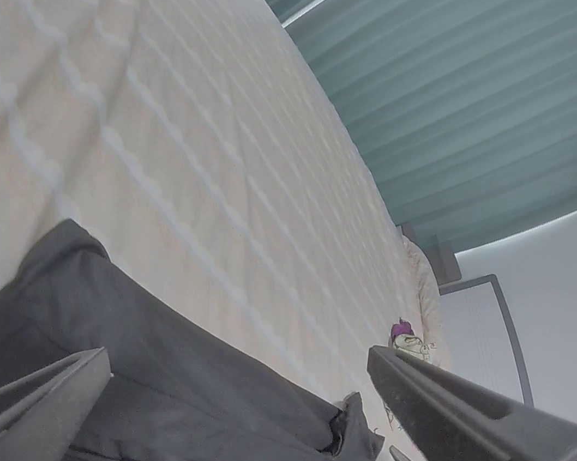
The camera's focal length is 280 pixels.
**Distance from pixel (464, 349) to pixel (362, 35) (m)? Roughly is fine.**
1.7 meters.

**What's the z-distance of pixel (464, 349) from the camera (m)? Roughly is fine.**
1.4 meters.

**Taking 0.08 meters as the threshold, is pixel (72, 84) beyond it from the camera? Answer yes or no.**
Yes.

